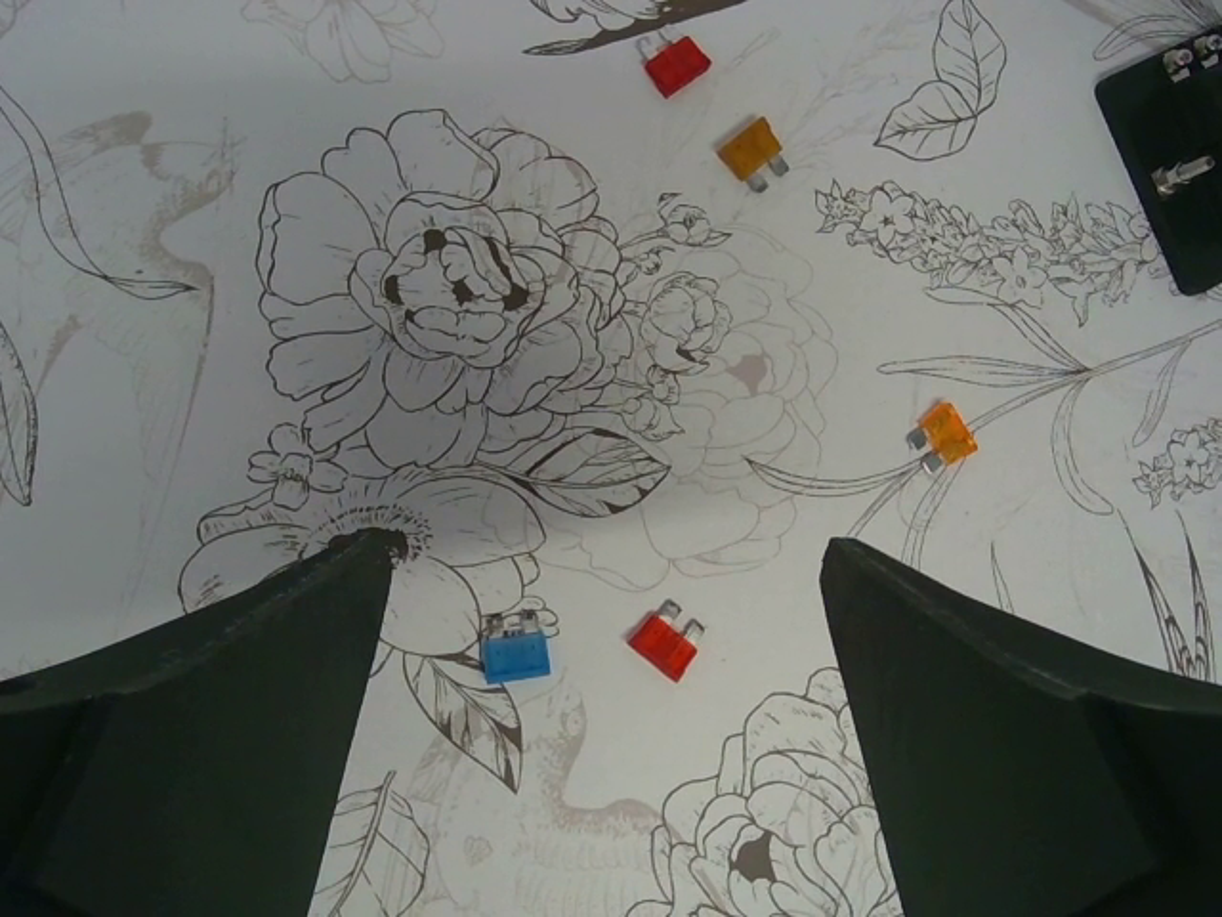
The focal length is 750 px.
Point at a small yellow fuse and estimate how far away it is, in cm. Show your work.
Location: (753, 148)
Edge pixels: (736, 174), (777, 140)
Apparent size = √((777 - 736)² + (174 - 140)²) = 53 px
Real size ≈ 1.8 cm
Distance = focal length · real size / apparent size = 750 · 1.8 / 53 = 25.5 cm
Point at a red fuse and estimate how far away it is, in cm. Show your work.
Location: (669, 648)
Edge pixels: (646, 619), (693, 657)
Apparent size = √((693 - 646)² + (657 - 619)²) = 60 px
Real size ≈ 1.9 cm
Distance = focal length · real size / apparent size = 750 · 1.9 / 60 = 23.8 cm
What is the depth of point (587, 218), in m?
0.231
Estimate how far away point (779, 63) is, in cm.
24.5
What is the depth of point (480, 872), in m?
0.219
